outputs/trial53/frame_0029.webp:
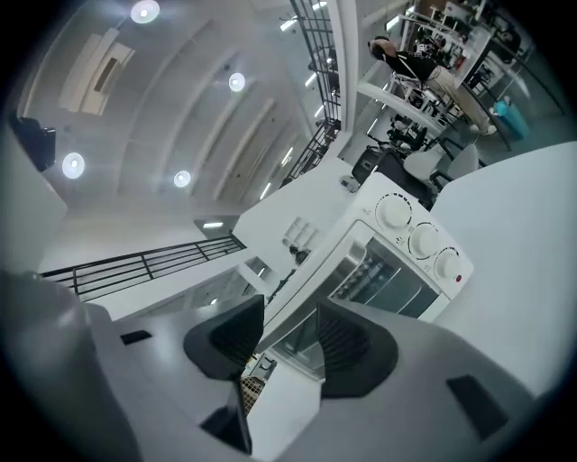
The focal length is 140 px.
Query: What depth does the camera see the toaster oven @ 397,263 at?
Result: ~0.17 m
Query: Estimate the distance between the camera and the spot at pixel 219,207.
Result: ~5.11 m
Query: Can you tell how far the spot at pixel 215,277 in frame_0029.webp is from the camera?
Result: ~2.78 m
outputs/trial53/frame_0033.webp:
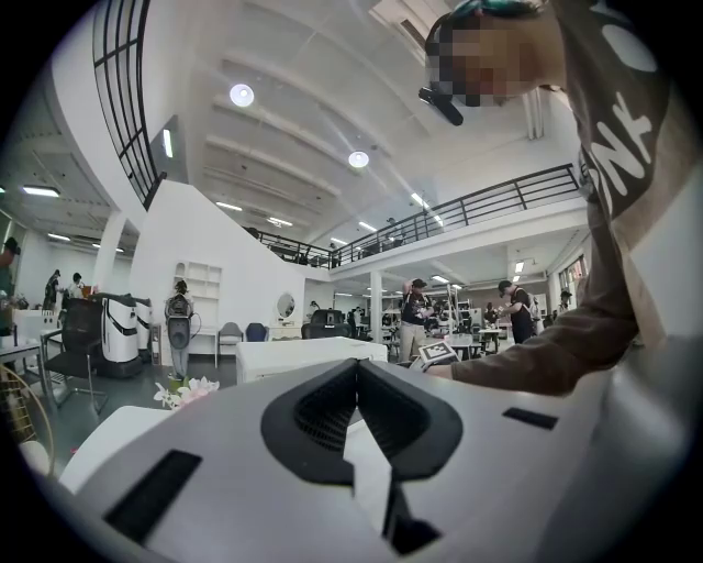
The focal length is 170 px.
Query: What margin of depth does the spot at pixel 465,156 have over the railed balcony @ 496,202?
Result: ~0.53 m
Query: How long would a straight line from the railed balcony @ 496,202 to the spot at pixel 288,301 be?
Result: ~5.09 m
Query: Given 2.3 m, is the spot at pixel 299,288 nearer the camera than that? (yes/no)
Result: no
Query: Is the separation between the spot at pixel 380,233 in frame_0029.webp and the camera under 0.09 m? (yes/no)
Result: no
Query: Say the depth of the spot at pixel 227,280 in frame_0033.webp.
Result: ~2.83 m
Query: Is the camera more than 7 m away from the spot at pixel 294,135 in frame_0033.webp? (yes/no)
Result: no
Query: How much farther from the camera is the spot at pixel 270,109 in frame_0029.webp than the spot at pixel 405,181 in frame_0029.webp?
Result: ~2.87 m
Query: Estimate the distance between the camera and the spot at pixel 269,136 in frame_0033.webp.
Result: ~3.20 m
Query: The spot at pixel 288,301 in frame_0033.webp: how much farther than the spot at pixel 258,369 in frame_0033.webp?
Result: ~3.48 m
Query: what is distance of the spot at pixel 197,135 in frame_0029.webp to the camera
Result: ~3.12 m
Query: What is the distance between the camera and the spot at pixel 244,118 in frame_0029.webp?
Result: ~3.61 m
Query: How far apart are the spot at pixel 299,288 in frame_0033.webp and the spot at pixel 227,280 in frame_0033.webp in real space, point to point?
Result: ~1.69 m
